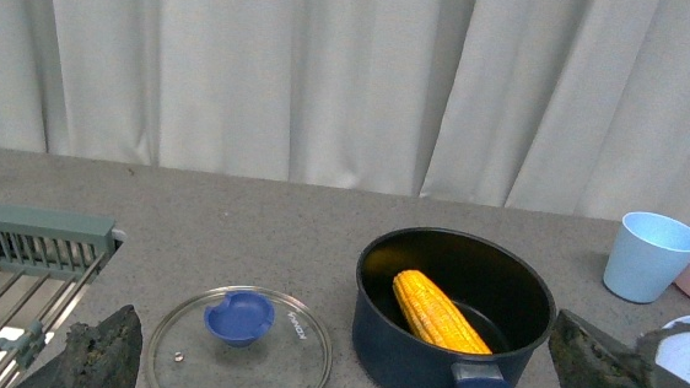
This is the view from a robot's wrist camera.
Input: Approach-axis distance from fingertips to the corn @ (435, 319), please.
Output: 24.8cm
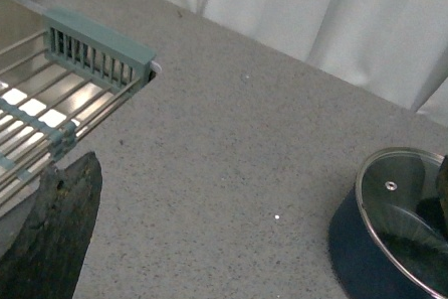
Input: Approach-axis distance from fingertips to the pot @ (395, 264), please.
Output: 12.6cm
